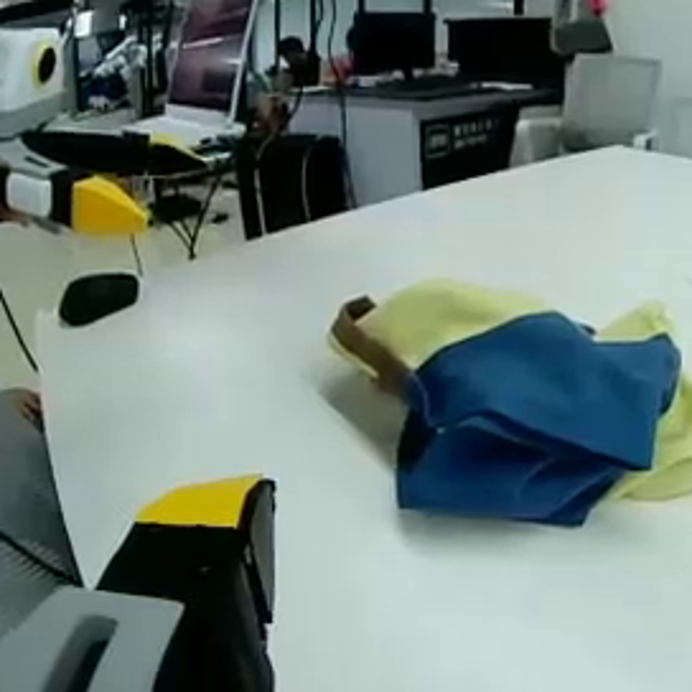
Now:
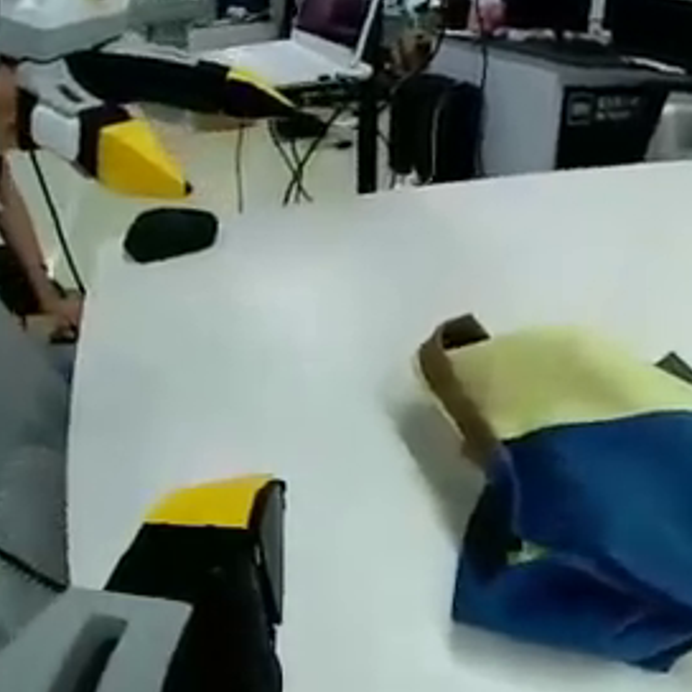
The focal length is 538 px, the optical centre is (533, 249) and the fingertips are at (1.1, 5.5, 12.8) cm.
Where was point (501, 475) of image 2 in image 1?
[414, 394]
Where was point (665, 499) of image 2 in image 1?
[537, 371]
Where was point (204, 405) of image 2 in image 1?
[164, 418]
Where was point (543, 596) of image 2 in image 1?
[461, 461]
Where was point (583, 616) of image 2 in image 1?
[497, 474]
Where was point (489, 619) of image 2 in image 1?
[425, 496]
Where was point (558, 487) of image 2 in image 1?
[456, 382]
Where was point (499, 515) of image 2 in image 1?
[419, 421]
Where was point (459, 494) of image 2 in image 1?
[388, 435]
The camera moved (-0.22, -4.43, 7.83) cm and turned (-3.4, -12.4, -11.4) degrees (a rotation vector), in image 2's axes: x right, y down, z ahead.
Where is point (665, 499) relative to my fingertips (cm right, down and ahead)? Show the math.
Match in image 1: (537, 371)
Lens distortion: too large to triangulate
Depth ≈ 18.1 cm
Right of the camera ≈ 4.9 cm
Down from the camera ≈ 9.4 cm
From the fingertips = (right, down, depth) - fingertips = (4.9, 9.4, 18.1) - (1.1, 5.5, 12.8) = (3.8, 3.9, 5.3) cm
Between the fingers? no
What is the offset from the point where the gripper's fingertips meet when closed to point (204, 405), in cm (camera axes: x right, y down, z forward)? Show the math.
Match in image 1: (164, 418)
Lens distortion: too large to triangulate
Depth ≈ 27.4 cm
Right of the camera ≈ -20.1 cm
Down from the camera ≈ 9.6 cm
From the fingertips = (right, down, depth) - fingertips = (-20.1, 9.6, 27.4) - (1.1, 5.5, 12.8) = (-21.2, 4.1, 14.6) cm
Between the fingers? no
